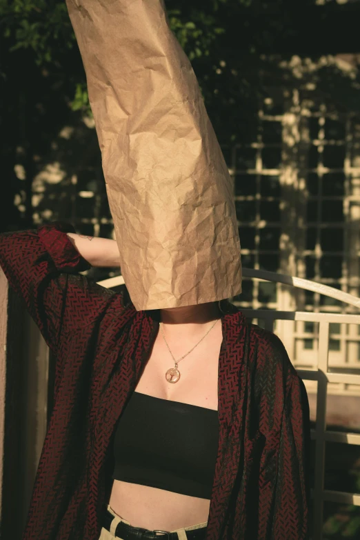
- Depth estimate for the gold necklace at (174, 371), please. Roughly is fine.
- 1.5 metres.
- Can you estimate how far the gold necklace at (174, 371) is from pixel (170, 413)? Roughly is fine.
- 0.1 metres.
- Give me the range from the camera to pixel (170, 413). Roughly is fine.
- 1.4 metres.
